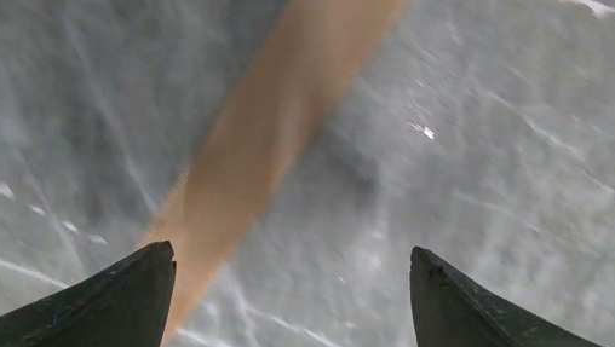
Prompt: How far does the point at (134, 160) lie from the point of view of this shot in cm? Tell me briefly.
Response: The point at (134, 160) sits about 15.3 centimeters away.

Prompt: How far off is the point at (304, 213) from the point at (323, 11) in cm? Tell me briefly.
Response: Roughly 6.1 centimeters.

Prompt: Checking: how far is the point at (323, 11) from my camera right now in cm? Tell me briefly.
Response: Somewhere near 14.3 centimeters.

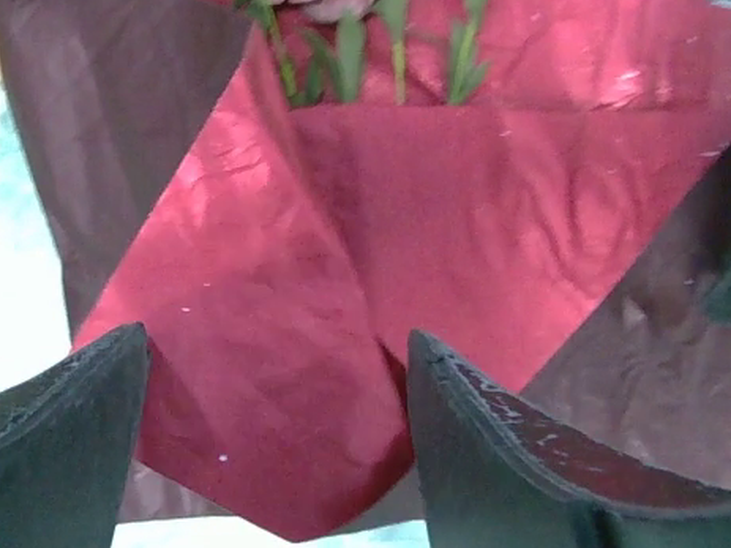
Prompt: How far does the point at (104, 348) lie from the point of view of this shot in cm? Tell me briefly.
Response: The point at (104, 348) sits about 12.0 centimeters away.

Prompt: How far off is the point at (463, 75) from the point at (24, 362) in cm? Tell me briefly.
Response: Roughly 23.5 centimeters.

Prompt: Checking: how far is the point at (491, 262) from my camera right now in cm? Tell me briefly.
Response: Somewhere near 29.8 centimeters.

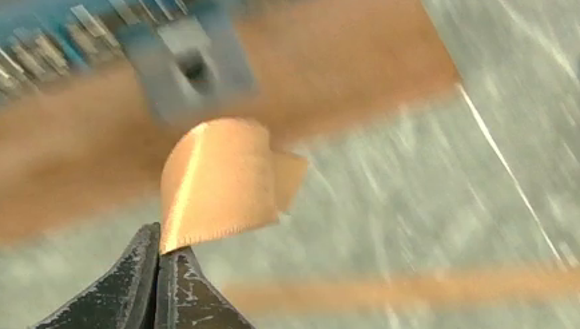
Prompt: How far does the point at (257, 258) lie from the point of view of this shot in cm? Tell me briefly.
Response: The point at (257, 258) sits about 48.9 centimeters away.

Prompt: How far off is the point at (257, 258) from the point at (357, 322) in cm? Tell me briefly.
Response: Roughly 9.5 centimeters.

Prompt: Checking: how far is the point at (194, 270) from my camera right now in cm? Tell me briefly.
Response: Somewhere near 10.9 centimeters.

